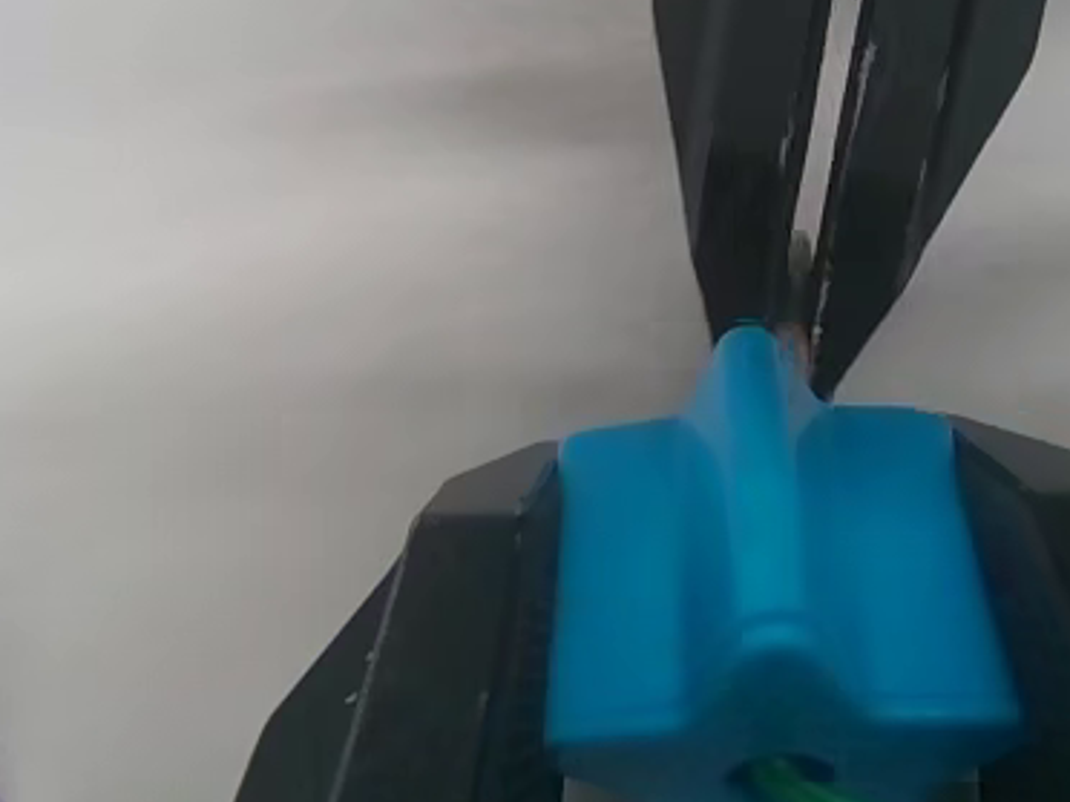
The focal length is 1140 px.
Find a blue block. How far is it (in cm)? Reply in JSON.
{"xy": [769, 556], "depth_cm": 6.8}
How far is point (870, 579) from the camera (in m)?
0.075
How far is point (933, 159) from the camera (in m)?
0.097
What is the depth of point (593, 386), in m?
0.121
